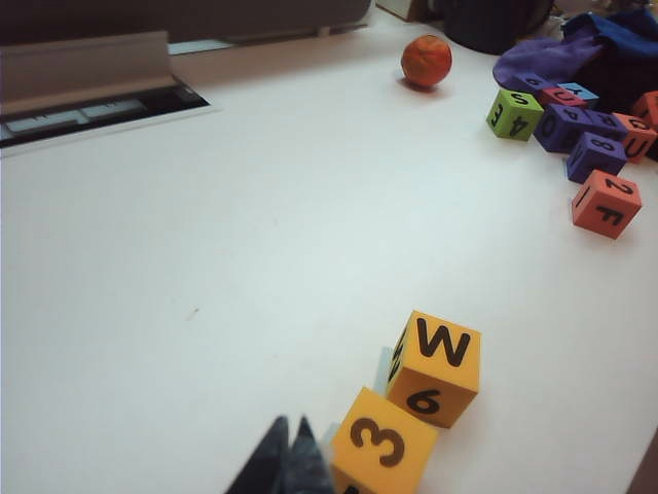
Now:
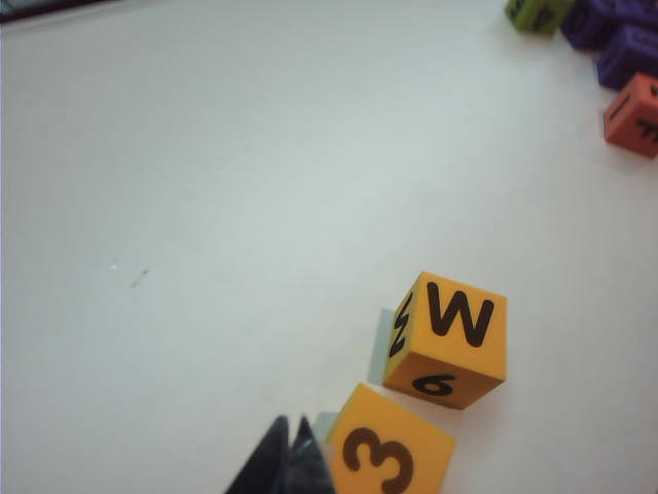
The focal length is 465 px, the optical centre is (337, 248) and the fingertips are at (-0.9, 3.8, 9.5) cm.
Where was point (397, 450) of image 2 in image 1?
[391, 435]
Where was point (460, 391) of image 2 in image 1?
[445, 408]
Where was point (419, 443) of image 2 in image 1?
[409, 431]
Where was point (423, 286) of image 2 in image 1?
[413, 321]
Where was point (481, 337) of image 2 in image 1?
[460, 359]
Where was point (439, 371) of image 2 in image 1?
[427, 386]
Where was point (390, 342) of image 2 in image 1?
[389, 370]
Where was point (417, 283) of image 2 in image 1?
[410, 320]
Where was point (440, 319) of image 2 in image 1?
[427, 345]
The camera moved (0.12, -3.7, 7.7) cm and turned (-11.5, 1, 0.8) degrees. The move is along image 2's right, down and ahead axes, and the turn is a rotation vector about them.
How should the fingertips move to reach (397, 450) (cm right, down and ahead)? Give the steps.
In image 1: (391, 435)
Lens distortion: small
Corrected for the turn = (391, 435) rotated by (11.5, -1, -0.8) degrees = (382, 333)
Parallax in y = 333 - 450 = -117 px
Pixels from centre = 333 - 248 = 85 px
Depth = (focal length × move down - pixels from centre × move ahead) / parallax = (465 × (-3.7) - 85 × 7.7) / (-117) = (-1720.5 - 654.5) / (-117) = -2375 / (-117) = 20.3 cm
Right of the camera = (x - centre x) × depth / focal length = (397 - 337) × 20.3 / 465 = 2.6 cm
Down from the camera = (y - centre y) × depth / focal length = (450 - 248) × 20.3 / 465 = 8.8 cm
From the fingertips = (right, down, depth) - fingertips = (2.6, 8.8, 20.3) - (-0.9, 3.8, 9.5) = (3.5, 5.0, 10.8) cm
Between the fingers? no
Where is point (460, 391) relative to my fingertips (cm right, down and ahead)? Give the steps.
In image 1: (445, 408)
Lens distortion: small
Corrected for the turn = (445, 408) rotated by (11.5, -1, -0.8) degrees = (433, 307)
Parallax in y = 307 - 391 = -84 px
Pixels from centre = 307 - 248 = 59 px
Depth = (focal length × move down - pixels from centre × move ahead) / parallax = (465 × (-3.7) - 59 × 7.7) / (-84) = (-1720.5 - 454.3) / (-84) = -2174.8 / (-84) = 25.9 cm
Right of the camera = (x - centre x) × depth / focal length = (460 - 337) × 25.9 / 465 = 6.9 cm
Down from the camera = (y - centre y) × depth / focal length = (391 - 248) × 25.9 / 465 = 8.0 cm
From the fingertips = (right, down, depth) - fingertips = (6.9, 8.0, 25.9) - (-0.9, 3.8, 9.5) = (7.8, 4.2, 16.4) cm
Between the fingers? no
